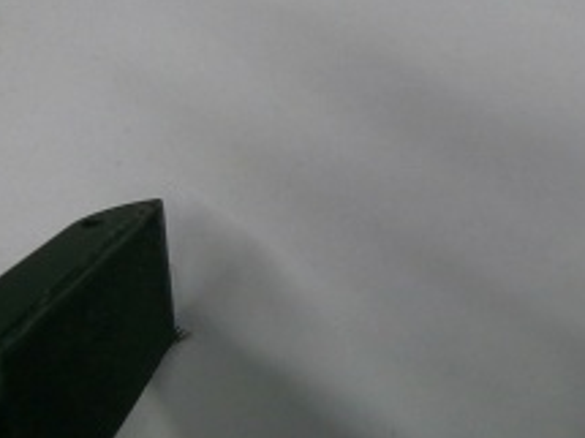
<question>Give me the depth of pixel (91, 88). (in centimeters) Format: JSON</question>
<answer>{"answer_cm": 12.8}</answer>
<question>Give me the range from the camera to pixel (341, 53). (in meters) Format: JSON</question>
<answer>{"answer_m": 0.121}</answer>
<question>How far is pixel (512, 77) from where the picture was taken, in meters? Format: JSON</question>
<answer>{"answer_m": 0.112}</answer>
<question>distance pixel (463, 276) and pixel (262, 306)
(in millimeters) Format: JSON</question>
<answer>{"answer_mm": 36}</answer>
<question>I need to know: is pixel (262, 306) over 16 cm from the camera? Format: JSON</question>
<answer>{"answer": false}</answer>
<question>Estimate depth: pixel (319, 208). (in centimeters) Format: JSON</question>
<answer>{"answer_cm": 11.1}</answer>
